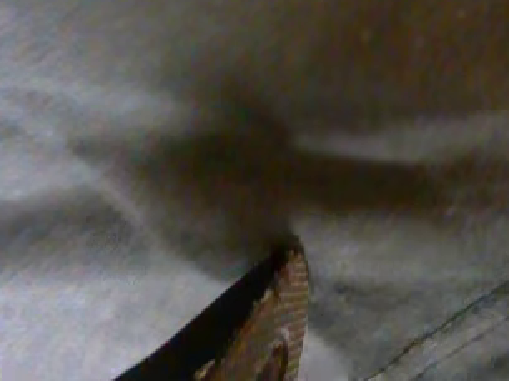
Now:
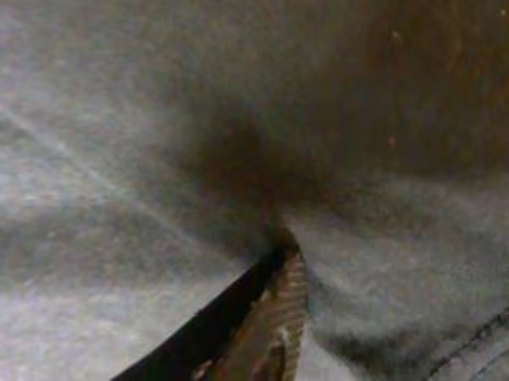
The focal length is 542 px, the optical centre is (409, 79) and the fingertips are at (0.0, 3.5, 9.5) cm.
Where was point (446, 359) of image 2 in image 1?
[418, 341]
